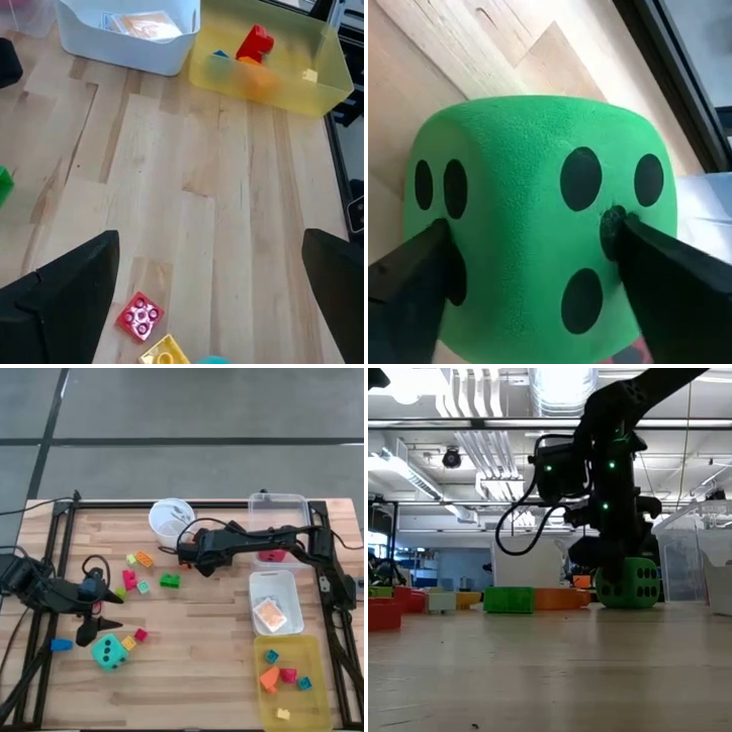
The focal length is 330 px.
How far the fingers are from the green die at pixel 539,218? No need to be exact.
Answer:
About 3 cm
